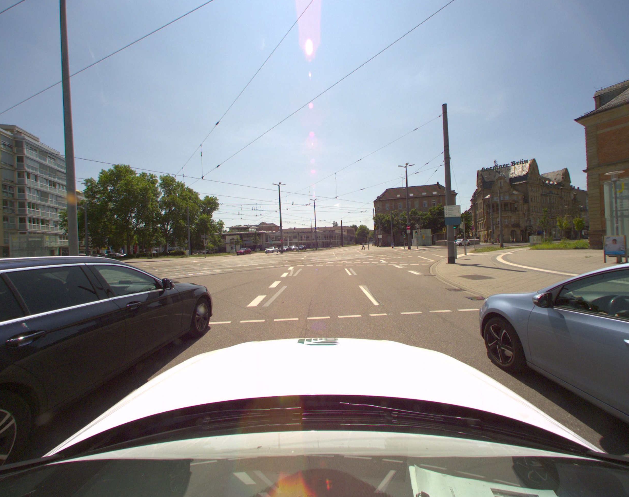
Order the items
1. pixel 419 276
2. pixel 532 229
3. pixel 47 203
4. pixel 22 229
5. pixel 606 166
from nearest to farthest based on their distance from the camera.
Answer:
1. pixel 419 276
2. pixel 606 166
3. pixel 22 229
4. pixel 47 203
5. pixel 532 229

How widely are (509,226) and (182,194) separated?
90875 mm

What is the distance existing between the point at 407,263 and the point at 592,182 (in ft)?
58.3

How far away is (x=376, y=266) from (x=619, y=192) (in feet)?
44.4

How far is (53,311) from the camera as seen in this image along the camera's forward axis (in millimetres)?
2076

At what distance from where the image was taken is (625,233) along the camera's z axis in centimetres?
1344

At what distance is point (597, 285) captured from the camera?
2.13 metres

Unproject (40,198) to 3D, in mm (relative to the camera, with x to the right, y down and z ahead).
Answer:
(-52962, -9546, 47950)

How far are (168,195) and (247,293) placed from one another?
62.3m

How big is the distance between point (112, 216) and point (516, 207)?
346 feet

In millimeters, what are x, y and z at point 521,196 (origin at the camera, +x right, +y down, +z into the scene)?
(62375, -15412, 74768)

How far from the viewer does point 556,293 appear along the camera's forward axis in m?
2.39

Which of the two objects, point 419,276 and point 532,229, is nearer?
point 419,276

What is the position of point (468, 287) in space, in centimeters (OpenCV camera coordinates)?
(519, 129, 840)

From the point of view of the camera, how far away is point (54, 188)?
51.7 metres

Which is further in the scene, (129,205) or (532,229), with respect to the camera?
(532,229)

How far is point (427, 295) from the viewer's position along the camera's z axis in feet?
24.1

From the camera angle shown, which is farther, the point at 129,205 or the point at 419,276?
the point at 129,205

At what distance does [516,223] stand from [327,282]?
86712 mm

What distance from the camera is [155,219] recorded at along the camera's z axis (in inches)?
2151

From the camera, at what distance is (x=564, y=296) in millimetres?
2349

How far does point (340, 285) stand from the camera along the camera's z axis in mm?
9405

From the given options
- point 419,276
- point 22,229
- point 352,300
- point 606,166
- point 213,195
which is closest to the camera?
point 352,300
